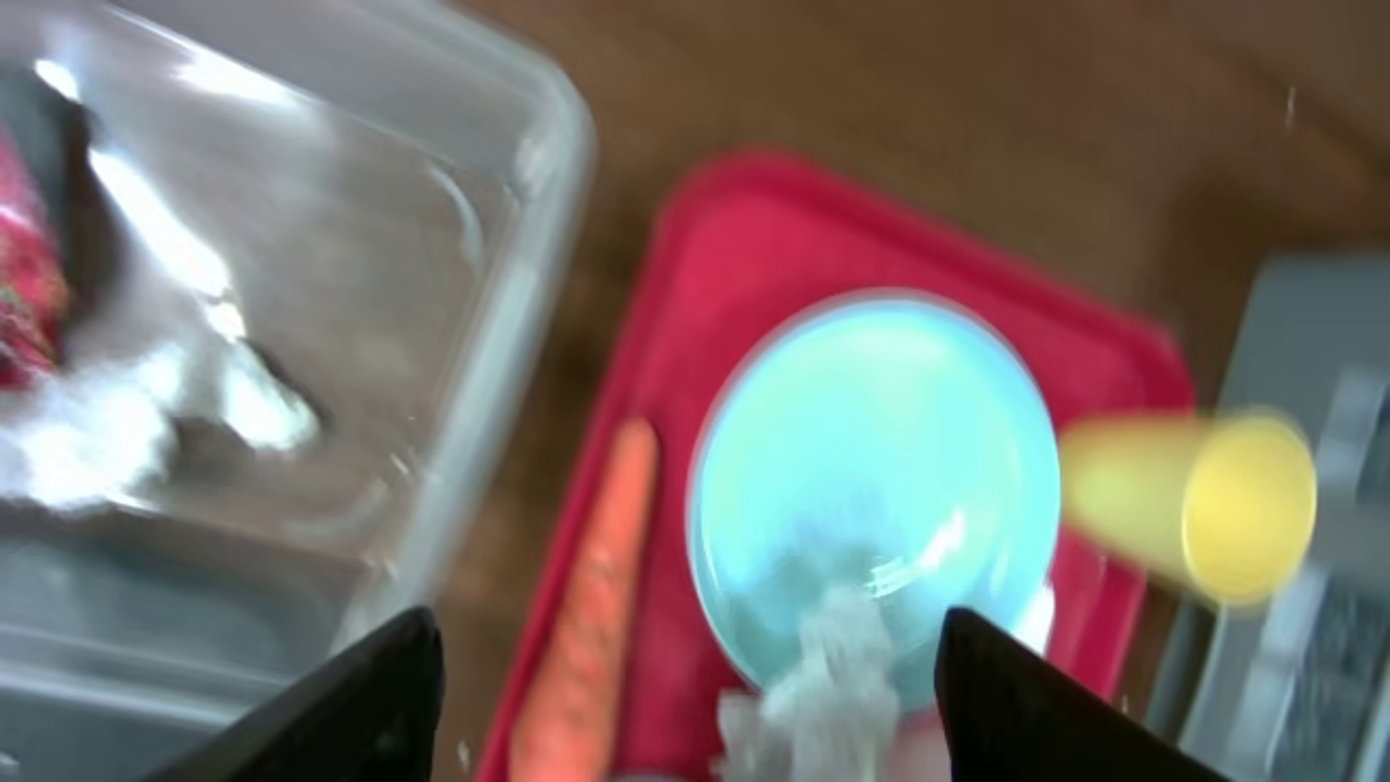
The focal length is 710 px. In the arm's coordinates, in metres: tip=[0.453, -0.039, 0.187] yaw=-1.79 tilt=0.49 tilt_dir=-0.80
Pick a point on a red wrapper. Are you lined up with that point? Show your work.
Red wrapper: pixel (31, 268)
Going straight down, the gripper lands at: (552, 452)
Gap right in the image ≈ -0.164 m
Gap up in the image ≈ 0.065 m
Image right, in the arm's axes = (cos(yaw), sin(yaw)) = (cos(-1.79), sin(-1.79)) = (-0.217, -0.976)
Image up, in the arm's axes = (-sin(yaw), cos(yaw)) = (0.976, -0.217)
Move = gap right × image right + gap up × image up = -0.164 × (-0.217, -0.976) + 0.065 × (0.976, -0.217) = (0.099, 0.146) m
Goal = tip + move = (0.453, -0.039) + (0.099, 0.146) = (0.552, 0.107) m
Length of the move = √(0.099² + 0.146²) = 0.176 m
Lined up (within 0.02 m)? 0.176 ≥ 0.02, so no
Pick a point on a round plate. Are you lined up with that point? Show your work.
Round plate: pixel (876, 481)
Going straight down, the gripper lands at: (552, 452)
Gap right in the image ≈ 0.146 m
Gap up in the image ≈ -0.016 m
Image right, in the arm's axes = (cos(yaw), sin(yaw)) = (cos(-1.79), sin(-1.79)) = (-0.217, -0.976)
Image up, in the arm's axes = (-sin(yaw), cos(yaw)) = (0.976, -0.217)
Move = gap right × image right + gap up × image up = 0.146 × (-0.217, -0.976) + (-0.016) × (0.976, -0.217) = (-0.047, -0.139) m
Goal = tip + move = (0.453, -0.039) + (-0.047, -0.139) = (0.406, -0.178) m
Length of the move = √((-0.047)² + (-0.139)²) = 0.147 m
Lined up (within 0.02 m)? 0.147 ≥ 0.02, so no
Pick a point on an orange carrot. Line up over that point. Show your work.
Orange carrot: pixel (567, 724)
Going straight down, the gripper lands at: (552, 452)
Gap right in the image ≈ 0.002 m
Gap up in the image ≈ -0.095 m
Image right, in the arm's axes = (cos(yaw), sin(yaw)) = (cos(-1.79), sin(-1.79)) = (-0.217, -0.976)
Image up, in the arm's axes = (-sin(yaw), cos(yaw)) = (0.976, -0.217)
Move = gap right × image right + gap up × image up = 0.002 × (-0.217, -0.976) + (-0.095) × (0.976, -0.217) = (-0.093, 0.019) m
Goal = tip + move = (0.453, -0.039) + (-0.093, 0.019) = (0.360, -0.020) m
Length of the move = √((-0.093)² + 0.019²) = 0.095 m
Lined up before moving (within 0.02 m)? 0.095 ≥ 0.02, so no
